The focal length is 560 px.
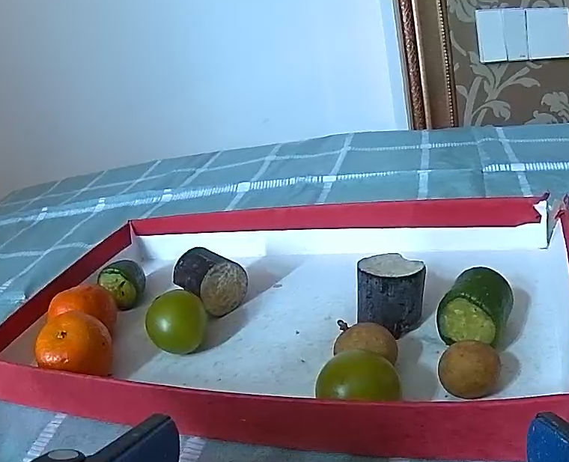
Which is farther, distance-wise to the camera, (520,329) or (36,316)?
(36,316)

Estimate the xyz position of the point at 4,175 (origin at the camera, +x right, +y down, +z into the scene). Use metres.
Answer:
(-0.542, -0.116, 0.981)

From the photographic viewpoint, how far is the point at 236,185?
0.56 m

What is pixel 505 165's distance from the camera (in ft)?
1.60

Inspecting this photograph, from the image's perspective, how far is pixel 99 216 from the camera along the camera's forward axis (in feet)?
1.91

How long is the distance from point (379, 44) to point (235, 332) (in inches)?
28.74

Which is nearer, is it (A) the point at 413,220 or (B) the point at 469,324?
(B) the point at 469,324

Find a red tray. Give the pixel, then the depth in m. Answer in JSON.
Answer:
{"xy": [284, 421], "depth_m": 0.204}

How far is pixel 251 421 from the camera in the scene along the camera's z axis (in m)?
0.21

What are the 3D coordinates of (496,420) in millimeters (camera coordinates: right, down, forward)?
(72, 64, 173)

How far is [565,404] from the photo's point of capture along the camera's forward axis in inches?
6.43

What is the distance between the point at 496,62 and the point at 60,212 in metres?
0.69

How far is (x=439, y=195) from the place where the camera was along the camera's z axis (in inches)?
17.82

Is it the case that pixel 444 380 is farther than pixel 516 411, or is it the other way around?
pixel 444 380

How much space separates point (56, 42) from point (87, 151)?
21.0cm

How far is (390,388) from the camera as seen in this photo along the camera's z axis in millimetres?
206

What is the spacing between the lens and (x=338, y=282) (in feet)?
1.11

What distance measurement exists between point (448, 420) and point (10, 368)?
22.0 cm

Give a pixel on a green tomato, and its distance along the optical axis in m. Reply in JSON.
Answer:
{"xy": [357, 378], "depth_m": 0.208}
